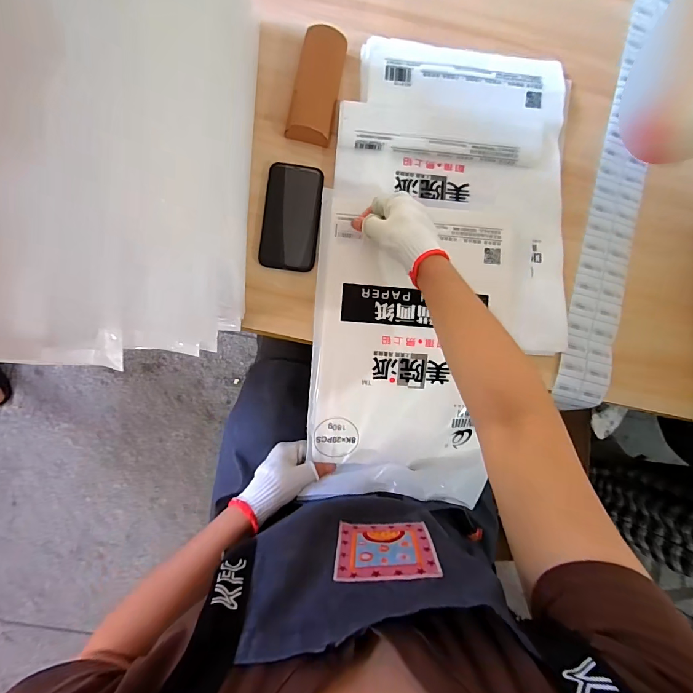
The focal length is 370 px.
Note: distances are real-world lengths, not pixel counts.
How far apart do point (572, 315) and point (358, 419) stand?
360mm

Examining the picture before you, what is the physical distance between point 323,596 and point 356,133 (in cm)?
53.6

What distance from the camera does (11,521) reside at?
3.788ft

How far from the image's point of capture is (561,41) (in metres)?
0.57

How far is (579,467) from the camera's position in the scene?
31.2cm

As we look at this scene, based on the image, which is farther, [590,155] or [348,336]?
[590,155]

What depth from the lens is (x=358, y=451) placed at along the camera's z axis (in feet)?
1.66

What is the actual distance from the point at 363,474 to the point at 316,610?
258 mm

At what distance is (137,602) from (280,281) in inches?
15.70

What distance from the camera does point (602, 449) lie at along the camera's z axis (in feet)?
4.45

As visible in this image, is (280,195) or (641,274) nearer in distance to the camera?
(280,195)

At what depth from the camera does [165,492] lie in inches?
48.78

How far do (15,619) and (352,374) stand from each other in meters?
1.46

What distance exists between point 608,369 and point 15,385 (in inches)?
63.72

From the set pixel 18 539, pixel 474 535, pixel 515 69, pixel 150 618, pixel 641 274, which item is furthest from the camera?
pixel 18 539

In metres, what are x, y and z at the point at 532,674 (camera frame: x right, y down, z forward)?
(0.100, 0.177, 0.197)

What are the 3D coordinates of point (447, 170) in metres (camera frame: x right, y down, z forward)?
(0.148, -0.257, 0.534)

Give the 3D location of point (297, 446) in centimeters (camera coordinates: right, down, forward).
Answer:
(-6.8, 13.7, 50.0)

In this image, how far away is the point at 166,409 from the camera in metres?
1.24

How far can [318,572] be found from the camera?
10.98 inches

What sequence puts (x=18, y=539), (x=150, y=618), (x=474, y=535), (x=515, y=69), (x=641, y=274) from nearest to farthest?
(x=150, y=618), (x=474, y=535), (x=515, y=69), (x=641, y=274), (x=18, y=539)

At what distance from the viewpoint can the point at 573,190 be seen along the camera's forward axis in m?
0.58

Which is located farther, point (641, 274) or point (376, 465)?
point (641, 274)
